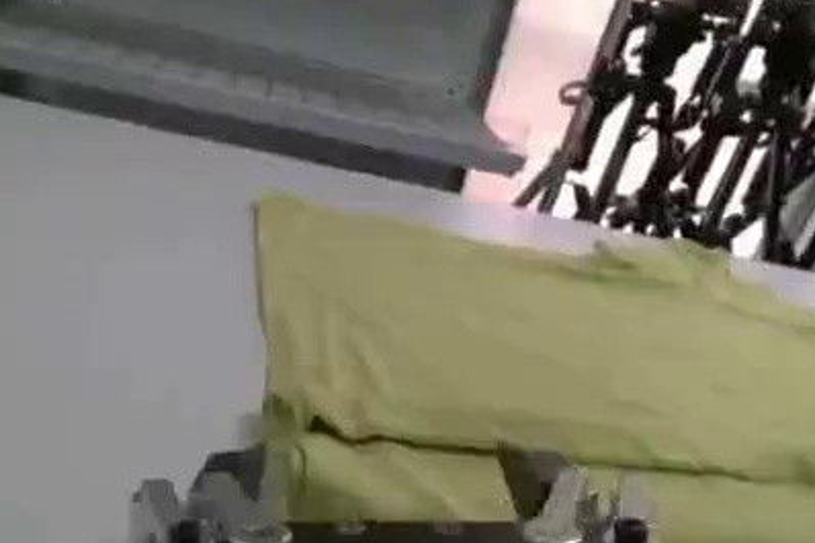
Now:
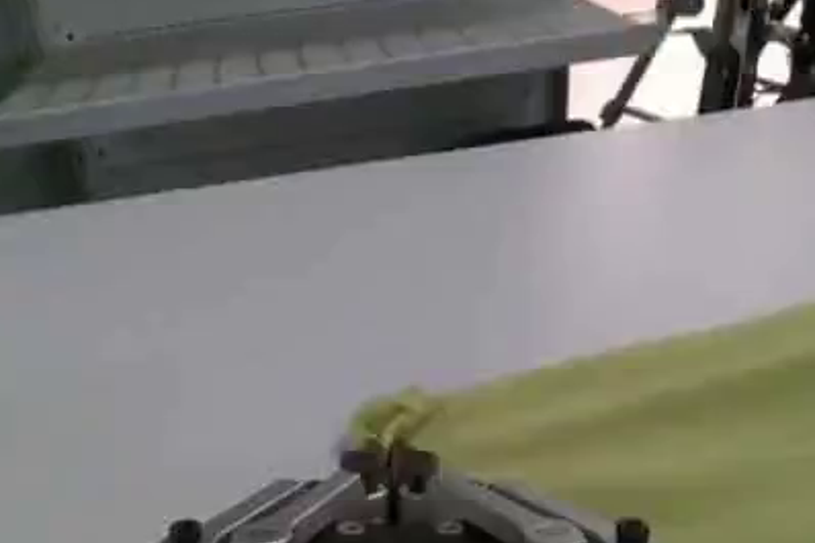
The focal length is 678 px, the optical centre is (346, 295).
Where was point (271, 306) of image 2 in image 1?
[55, 180]
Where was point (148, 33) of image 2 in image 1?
[120, 20]
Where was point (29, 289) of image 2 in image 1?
out of view
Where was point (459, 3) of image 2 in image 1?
[386, 90]
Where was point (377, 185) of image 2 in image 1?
[190, 151]
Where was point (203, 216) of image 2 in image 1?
[51, 125]
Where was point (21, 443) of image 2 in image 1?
out of view
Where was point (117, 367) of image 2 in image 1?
out of view
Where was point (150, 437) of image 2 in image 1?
out of view
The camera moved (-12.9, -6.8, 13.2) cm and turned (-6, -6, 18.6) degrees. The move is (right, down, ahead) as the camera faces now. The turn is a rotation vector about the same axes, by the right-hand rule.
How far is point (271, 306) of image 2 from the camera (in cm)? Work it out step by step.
In image 1: (55, 180)
Lens distortion: small
Corrected for the turn = (55, 180) rotated by (6, 6, -18.6) degrees = (99, 199)
Shift in x = 99 - 271 = -172 px
Pixels from centre = 99 - 346 = -247 px
Depth = (focal length · move right - pixels from centre · move ahead) / shift = (678 · (-12.9) - (-247) · 13.2) / (-172) = (-8746.2 - (-3260.4)) / (-172) = -5485.8 / (-172) = 31.9 cm
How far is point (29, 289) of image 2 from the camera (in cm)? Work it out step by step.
In image 1: out of view, so can't triangulate
Estimated depth ≈ 34.8 cm
